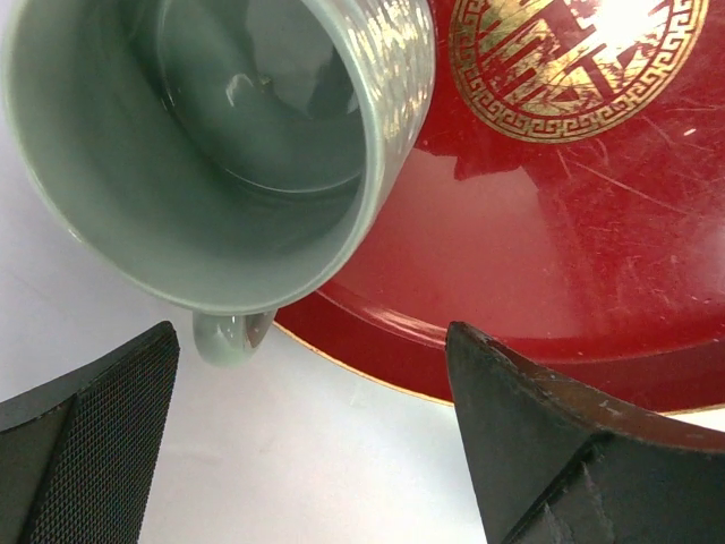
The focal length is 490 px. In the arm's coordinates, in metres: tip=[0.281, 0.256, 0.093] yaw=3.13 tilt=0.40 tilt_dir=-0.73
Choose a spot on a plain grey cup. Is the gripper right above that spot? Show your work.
Plain grey cup: pixel (214, 116)
Going straight down, the gripper lands at: (364, 223)
Offset right in the picture ≈ -0.057 m
Offset up in the picture ≈ 0.044 m
Picture right, in the arm's axes = (cos(yaw), sin(yaw)) = (cos(3.13), sin(3.13)) = (-1.000, 0.012)
Picture up, in the arm's axes = (-sin(yaw), cos(yaw)) = (-0.012, -1.000)
Move = offset right × picture right + offset up × picture up = -0.057 × (-1.000, 0.012) + 0.044 × (-0.012, -1.000) = (0.056, -0.045) m
Target = tip + move = (0.281, 0.256) + (0.056, -0.045) = (0.337, 0.211) m
Distance to move = √(0.056² + (-0.045)²) = 0.072 m
Lined up (within 0.02 m)? 0.072 ≥ 0.02, so no
